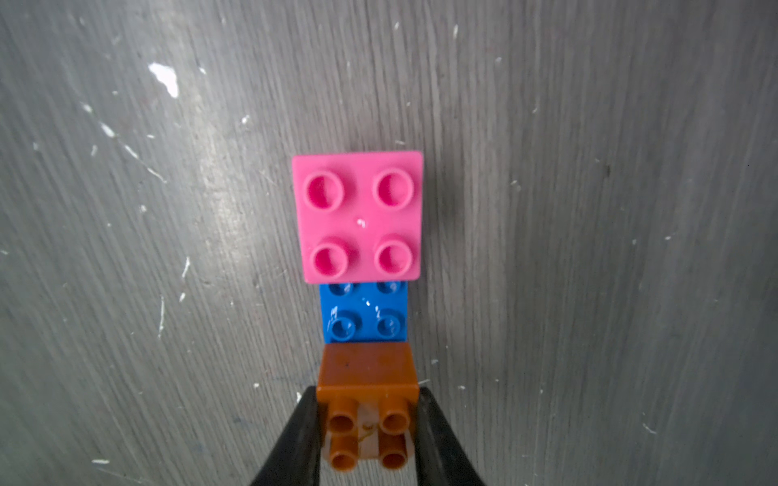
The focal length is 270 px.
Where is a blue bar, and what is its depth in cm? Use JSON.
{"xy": [363, 312], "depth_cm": 9.2}
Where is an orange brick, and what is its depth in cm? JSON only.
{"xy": [365, 363], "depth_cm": 8.7}
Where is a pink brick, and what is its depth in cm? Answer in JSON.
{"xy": [357, 217], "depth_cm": 6.9}
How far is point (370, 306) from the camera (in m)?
0.09
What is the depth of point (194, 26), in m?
0.09
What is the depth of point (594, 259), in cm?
11.5
